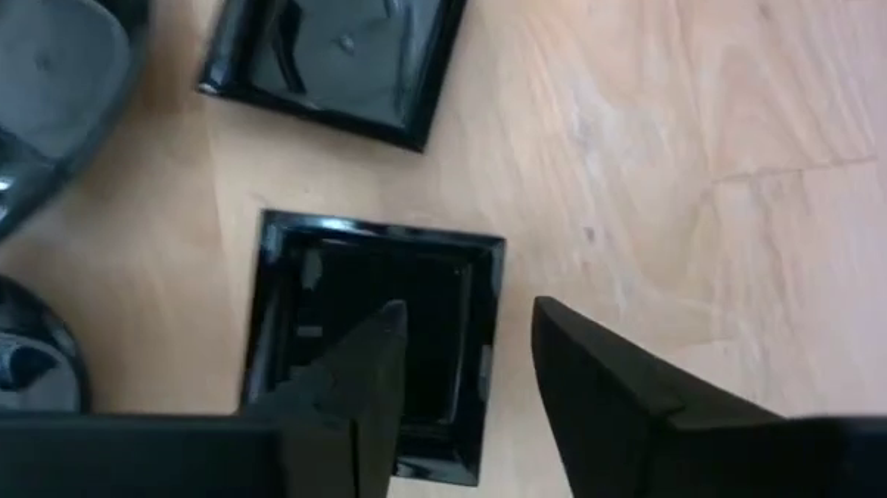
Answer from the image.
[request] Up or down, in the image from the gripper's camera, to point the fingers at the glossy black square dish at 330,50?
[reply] up
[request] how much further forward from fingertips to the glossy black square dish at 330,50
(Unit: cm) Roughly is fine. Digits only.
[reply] 4
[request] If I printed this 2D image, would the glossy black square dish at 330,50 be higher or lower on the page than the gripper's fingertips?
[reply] higher
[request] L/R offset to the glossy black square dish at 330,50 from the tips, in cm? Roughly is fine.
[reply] left 4
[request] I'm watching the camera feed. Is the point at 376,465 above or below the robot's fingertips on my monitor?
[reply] below
